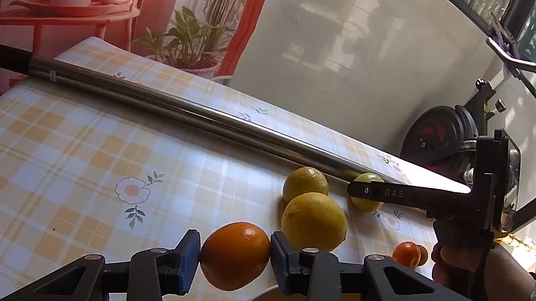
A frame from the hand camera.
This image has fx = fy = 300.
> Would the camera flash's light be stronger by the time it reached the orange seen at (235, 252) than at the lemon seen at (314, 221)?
yes
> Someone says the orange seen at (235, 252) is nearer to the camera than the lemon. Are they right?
yes
